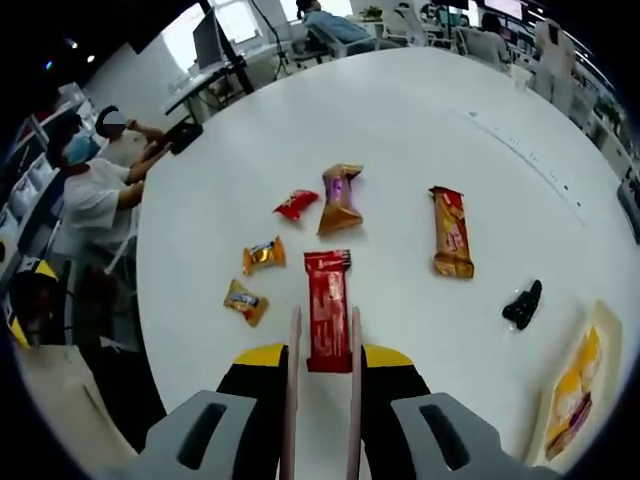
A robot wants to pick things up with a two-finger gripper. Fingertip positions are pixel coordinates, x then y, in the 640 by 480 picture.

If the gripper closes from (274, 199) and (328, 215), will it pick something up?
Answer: No

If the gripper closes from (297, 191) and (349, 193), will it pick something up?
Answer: No

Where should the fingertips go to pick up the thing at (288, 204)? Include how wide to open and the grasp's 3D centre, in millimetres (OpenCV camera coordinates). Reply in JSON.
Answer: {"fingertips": [[295, 187], [303, 231]], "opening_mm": 59, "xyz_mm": [-24, -39, 207]}

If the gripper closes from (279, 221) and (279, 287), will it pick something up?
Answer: No

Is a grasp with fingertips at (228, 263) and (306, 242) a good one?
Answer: Yes

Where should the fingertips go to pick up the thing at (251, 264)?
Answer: [[262, 238], [266, 278]]

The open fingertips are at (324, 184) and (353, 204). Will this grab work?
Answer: No

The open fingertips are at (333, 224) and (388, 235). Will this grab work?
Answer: No

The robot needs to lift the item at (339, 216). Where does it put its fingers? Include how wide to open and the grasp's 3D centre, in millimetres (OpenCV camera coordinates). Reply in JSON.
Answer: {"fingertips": [[314, 200], [364, 198]], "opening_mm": 48, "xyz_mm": [15, -46, 198]}

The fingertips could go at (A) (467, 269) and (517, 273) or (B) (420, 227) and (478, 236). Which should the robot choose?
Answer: B

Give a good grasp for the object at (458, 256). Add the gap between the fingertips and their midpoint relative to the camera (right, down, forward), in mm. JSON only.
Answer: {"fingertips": [[424, 228], [474, 232]], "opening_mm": 50, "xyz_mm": [111, -15, 162]}

